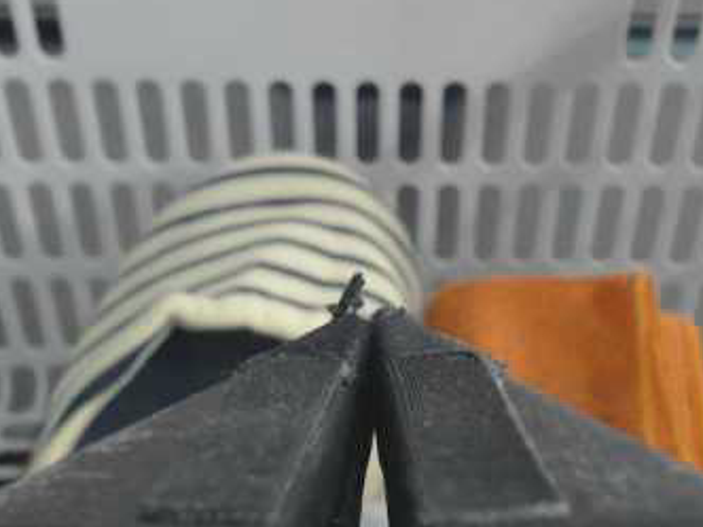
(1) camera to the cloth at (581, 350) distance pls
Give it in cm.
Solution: 43.7 cm
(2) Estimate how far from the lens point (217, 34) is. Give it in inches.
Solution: 18.2 in
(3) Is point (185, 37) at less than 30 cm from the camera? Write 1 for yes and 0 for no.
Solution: 0
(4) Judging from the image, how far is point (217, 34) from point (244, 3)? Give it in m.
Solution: 0.016 m
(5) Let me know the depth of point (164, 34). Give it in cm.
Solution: 46.3 cm
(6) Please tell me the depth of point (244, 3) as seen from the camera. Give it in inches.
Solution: 17.9 in
